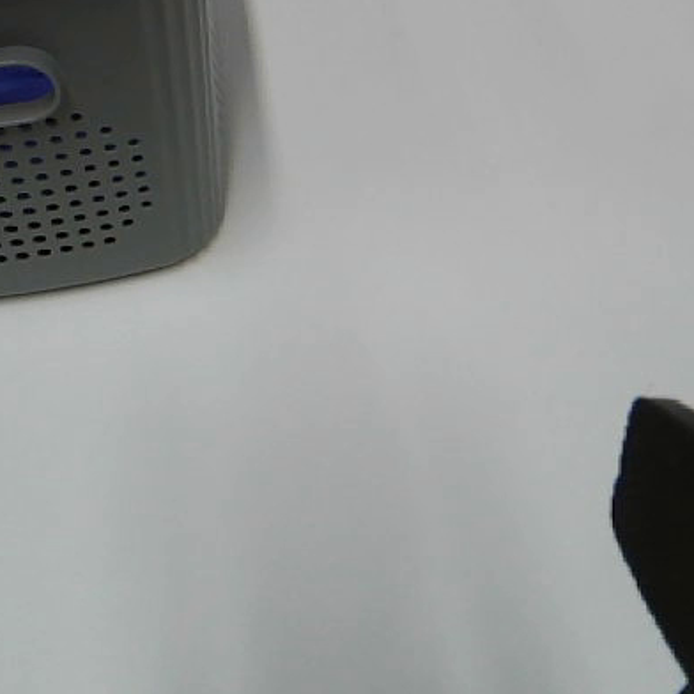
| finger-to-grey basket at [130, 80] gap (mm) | 254 |
